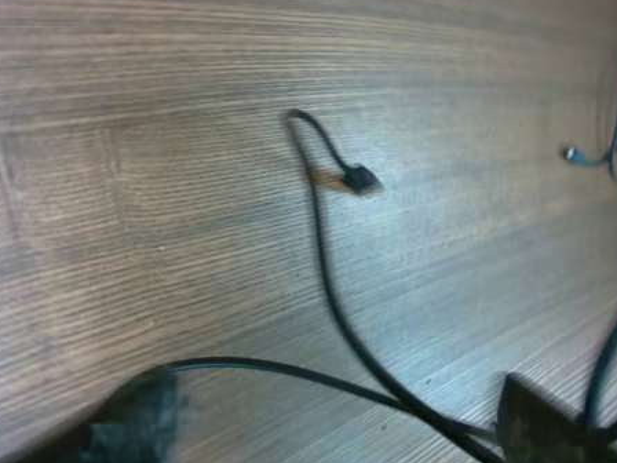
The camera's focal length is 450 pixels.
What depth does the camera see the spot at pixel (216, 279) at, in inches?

About 8.4 inches from the camera.

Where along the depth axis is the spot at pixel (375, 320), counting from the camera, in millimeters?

The camera is 270 millimeters from the spot at pixel (375, 320).

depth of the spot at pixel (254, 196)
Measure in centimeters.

Depth: 22.0 centimeters.

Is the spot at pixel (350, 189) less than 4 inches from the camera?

Nope.

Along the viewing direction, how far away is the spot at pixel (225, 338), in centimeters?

That's 21.7 centimeters.

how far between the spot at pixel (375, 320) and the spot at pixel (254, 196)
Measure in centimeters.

Around 10.9 centimeters.

